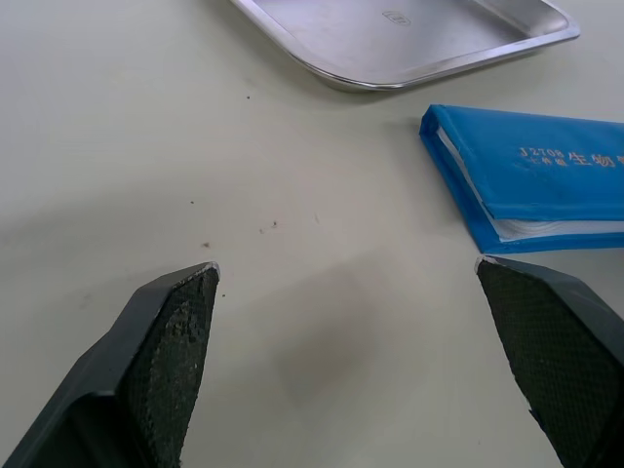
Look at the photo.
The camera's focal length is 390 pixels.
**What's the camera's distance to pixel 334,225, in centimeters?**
17.1 centimeters

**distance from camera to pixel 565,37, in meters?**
0.319 meters

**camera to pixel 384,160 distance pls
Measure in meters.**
0.211 meters

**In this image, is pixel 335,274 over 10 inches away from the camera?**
no

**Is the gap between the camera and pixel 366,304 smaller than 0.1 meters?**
no

